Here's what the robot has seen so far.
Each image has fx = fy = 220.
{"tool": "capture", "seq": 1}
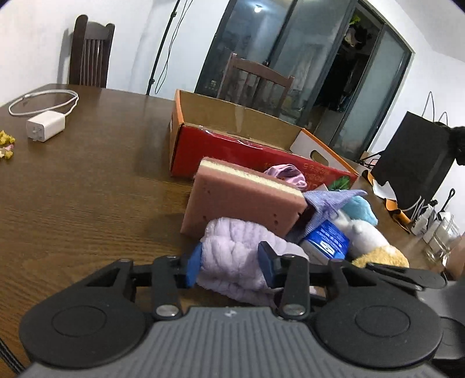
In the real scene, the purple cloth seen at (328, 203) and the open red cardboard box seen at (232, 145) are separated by 129 mm, point to point.
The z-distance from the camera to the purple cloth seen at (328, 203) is 207 mm.
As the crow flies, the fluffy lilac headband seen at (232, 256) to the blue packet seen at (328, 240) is 140 mm.
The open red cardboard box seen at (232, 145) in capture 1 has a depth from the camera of 257 mm.
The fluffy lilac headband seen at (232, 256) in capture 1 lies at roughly 145 mm from the camera.
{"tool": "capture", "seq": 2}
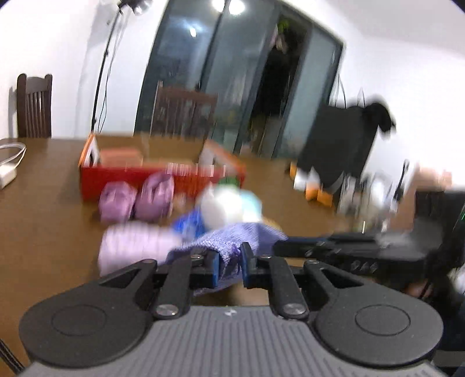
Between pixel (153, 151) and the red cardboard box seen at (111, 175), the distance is 246 mm.
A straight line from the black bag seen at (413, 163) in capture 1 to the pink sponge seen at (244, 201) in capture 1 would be 719 mm long.
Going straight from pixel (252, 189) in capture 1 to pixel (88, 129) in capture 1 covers 300 mm.
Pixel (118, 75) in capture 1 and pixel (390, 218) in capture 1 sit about 1722 mm from each other.
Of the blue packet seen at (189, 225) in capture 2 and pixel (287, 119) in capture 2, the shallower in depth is the blue packet seen at (189, 225) in capture 2.
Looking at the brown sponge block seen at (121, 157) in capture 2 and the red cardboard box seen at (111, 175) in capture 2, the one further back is the brown sponge block.
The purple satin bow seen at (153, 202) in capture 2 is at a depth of 306 mm.
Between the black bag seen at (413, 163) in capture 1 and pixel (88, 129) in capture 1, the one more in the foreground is pixel (88, 129) in capture 1.
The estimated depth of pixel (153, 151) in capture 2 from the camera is 553 mm.
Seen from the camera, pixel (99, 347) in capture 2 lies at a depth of 36 mm.
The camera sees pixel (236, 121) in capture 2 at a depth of 2368 mm.
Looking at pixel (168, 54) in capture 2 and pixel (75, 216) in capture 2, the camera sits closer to pixel (75, 216) in capture 2.
